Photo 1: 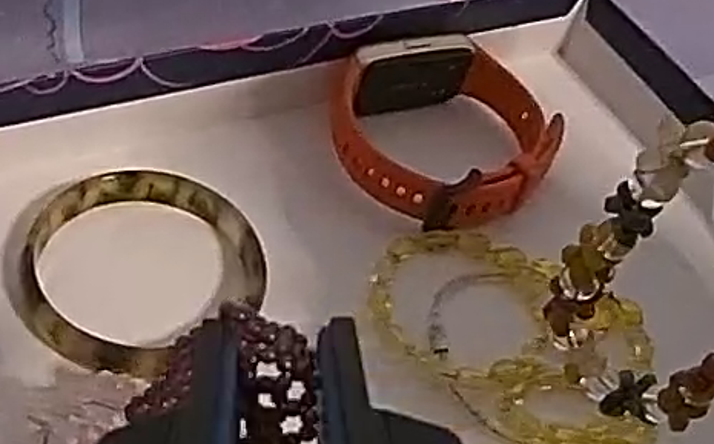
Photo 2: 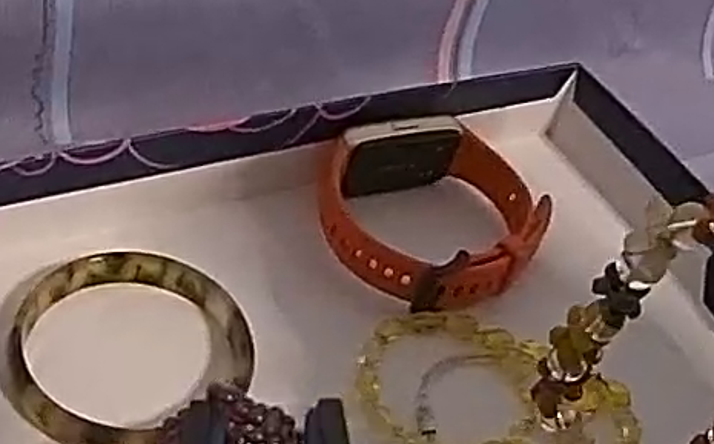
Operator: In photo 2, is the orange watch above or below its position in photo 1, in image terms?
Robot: below
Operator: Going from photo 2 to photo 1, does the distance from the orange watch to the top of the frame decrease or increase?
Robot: decrease
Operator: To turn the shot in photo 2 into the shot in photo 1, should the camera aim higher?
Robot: no
